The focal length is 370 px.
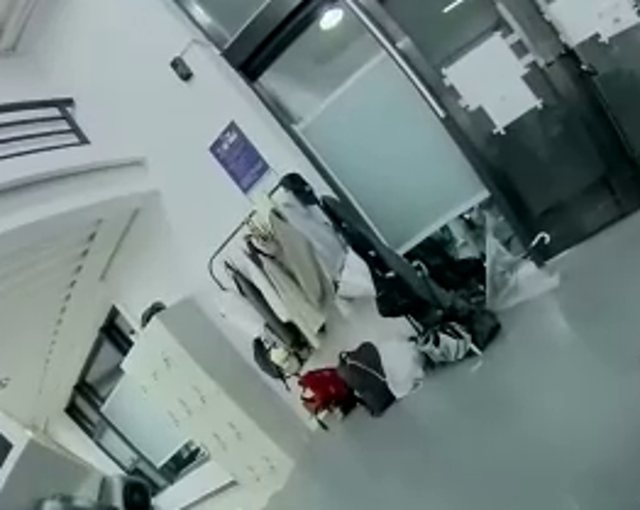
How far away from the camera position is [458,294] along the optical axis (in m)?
2.694

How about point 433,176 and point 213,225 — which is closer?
point 433,176

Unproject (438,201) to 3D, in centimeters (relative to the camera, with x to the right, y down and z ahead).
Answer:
(85.2, -42.5, 271.7)

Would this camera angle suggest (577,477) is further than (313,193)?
No

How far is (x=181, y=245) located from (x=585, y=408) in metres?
3.141

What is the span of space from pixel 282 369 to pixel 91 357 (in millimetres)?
3813

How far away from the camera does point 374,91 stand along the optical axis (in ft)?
8.987

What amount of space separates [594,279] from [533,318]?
1.363 feet

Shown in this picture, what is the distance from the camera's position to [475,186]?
2588 mm

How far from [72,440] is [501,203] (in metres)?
7.376

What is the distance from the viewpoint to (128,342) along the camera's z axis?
453.2 cm

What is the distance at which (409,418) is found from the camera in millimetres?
1847

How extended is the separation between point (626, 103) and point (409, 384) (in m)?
2.434

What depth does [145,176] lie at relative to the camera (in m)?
3.231

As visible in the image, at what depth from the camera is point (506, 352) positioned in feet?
5.557

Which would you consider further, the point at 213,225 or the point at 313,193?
the point at 213,225

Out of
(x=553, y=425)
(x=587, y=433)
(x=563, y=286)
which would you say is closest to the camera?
(x=587, y=433)

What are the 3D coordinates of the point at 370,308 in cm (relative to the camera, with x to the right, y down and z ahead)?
(31.7, 33.8, 236.9)

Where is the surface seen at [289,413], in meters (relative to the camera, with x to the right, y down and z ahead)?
(-0.321, 1.410, 3.170)

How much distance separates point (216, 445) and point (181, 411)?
45.7 centimetres

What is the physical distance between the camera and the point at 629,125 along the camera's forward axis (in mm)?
2053

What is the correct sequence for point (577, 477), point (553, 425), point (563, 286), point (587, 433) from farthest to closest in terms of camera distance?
point (563, 286) > point (553, 425) > point (587, 433) > point (577, 477)

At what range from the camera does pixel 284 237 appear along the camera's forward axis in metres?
2.412
